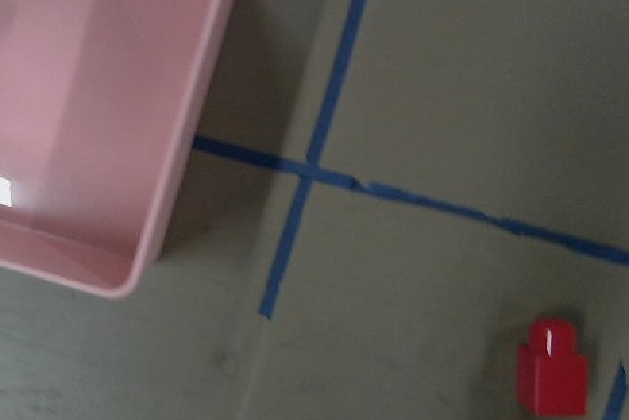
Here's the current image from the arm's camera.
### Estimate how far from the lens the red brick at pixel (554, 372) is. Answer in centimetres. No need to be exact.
38

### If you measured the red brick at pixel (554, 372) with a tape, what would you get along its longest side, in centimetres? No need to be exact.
6

